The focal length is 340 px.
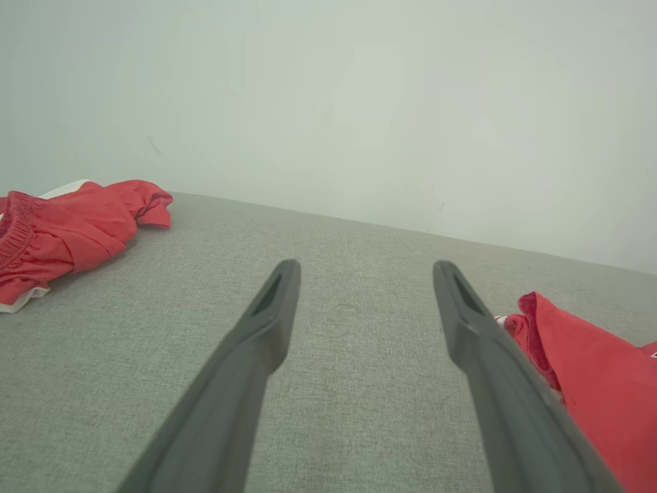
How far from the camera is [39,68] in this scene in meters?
0.593

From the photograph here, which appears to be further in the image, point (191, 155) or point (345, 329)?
point (191, 155)

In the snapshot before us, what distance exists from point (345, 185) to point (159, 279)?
43.6 cm

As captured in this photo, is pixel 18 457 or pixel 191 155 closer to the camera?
pixel 18 457

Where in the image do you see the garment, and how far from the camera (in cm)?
[635, 405], 22.4 cm

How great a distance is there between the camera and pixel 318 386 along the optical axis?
24.2cm

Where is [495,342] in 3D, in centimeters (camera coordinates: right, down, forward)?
(3.8, 2.2, 7.4)

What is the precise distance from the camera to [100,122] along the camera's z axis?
634mm

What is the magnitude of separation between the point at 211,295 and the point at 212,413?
10.04 inches

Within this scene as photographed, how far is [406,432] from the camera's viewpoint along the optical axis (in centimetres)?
22.3

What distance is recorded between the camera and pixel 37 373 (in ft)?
0.747

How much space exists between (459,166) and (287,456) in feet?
1.991

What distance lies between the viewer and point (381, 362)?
0.866 feet

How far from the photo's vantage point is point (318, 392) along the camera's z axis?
0.238 metres

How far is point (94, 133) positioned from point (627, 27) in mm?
1000

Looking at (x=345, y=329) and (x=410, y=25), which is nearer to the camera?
(x=345, y=329)

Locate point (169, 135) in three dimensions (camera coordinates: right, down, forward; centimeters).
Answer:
(-30.0, -20.9, 64.1)

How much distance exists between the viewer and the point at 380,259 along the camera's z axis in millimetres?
397
